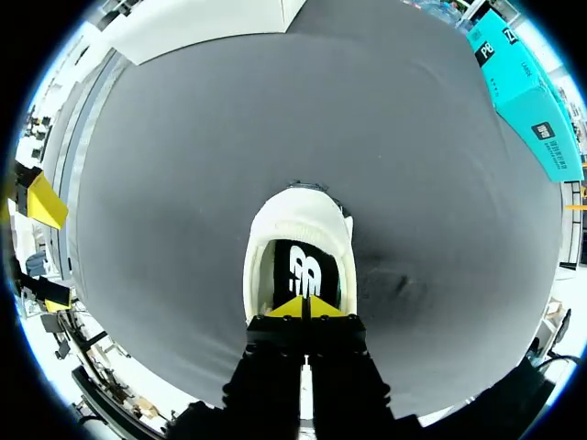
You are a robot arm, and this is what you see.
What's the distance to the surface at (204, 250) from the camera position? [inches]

about 7.9 in

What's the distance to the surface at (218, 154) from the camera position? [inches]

about 7.6 in

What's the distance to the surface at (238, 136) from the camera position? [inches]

about 7.5 in

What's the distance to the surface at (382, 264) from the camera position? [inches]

about 7.8 in

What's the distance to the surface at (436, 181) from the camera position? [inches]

about 7.5 in

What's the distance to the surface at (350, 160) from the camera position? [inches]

about 7.5 in

